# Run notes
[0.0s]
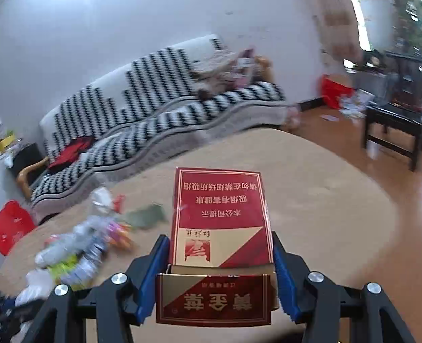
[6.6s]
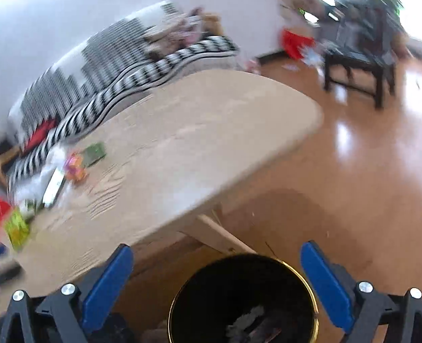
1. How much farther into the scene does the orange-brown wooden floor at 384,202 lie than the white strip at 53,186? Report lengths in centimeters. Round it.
16
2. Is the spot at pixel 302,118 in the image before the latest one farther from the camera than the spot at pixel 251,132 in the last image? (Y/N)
Y
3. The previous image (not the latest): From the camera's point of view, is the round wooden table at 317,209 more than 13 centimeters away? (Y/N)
Y
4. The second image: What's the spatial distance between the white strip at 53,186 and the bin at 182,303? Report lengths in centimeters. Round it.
37
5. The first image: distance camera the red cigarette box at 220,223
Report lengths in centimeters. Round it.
11
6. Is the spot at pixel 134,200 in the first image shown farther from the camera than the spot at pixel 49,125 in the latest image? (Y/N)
N
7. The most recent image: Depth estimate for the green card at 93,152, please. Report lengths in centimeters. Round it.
39
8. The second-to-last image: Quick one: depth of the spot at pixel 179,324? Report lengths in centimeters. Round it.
8
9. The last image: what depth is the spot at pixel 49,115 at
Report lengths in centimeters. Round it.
118
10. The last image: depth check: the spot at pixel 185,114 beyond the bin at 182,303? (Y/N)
Y
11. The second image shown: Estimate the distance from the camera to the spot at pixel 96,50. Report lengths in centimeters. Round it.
117
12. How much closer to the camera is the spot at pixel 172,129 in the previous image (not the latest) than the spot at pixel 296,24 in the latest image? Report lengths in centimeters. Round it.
76
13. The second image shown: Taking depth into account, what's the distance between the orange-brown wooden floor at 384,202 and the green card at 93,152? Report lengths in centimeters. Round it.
88
